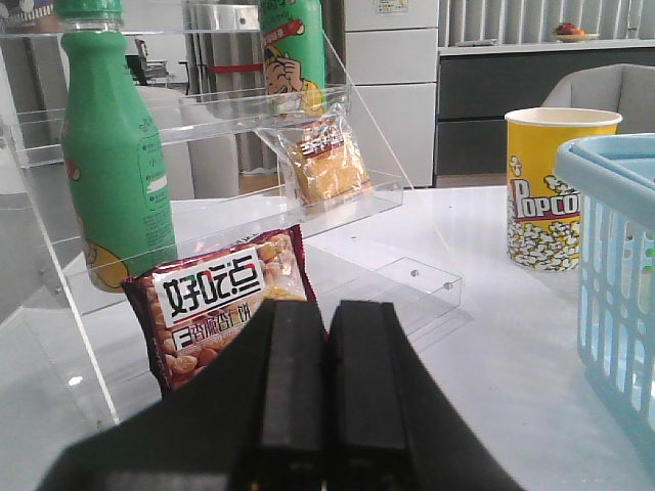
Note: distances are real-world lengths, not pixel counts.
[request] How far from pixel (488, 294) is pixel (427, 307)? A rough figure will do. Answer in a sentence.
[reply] The segment joining pixel (427, 307) and pixel (488, 294) has a length of 7 centimetres.
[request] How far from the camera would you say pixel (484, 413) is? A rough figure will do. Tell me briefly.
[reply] Pixel (484, 413) has a depth from the camera of 38 centimetres.
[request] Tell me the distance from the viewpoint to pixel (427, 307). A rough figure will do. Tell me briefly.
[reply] The range from the camera to pixel (427, 307) is 53 centimetres.
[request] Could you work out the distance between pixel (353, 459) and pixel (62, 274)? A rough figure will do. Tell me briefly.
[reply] The distance of pixel (353, 459) from pixel (62, 274) is about 32 centimetres.
